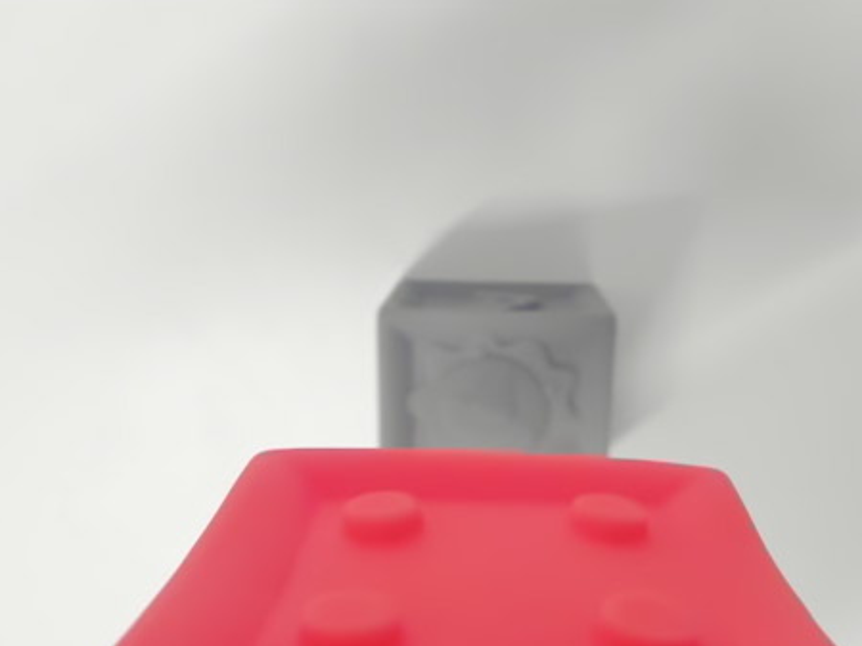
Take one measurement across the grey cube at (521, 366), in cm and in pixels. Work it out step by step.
True span ≈ 5.3 cm
Edges: (380, 363), (612, 369)
Span in pixels = sqrt((612 - 380)^2 + (369 - 363)^2) = 232 px
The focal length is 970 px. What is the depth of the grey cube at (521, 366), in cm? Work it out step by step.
Depth = focal length * true span / span in pixels = 970 * 5.3 / 232 = 22.2 cm
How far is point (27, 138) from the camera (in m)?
0.258
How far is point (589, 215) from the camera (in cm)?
26.2
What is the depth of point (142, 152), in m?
0.258
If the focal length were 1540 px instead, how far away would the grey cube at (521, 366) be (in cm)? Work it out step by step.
Depth = focal length * true span / span in pixels = 1540 * 5.3 / 232 = 35.2 cm
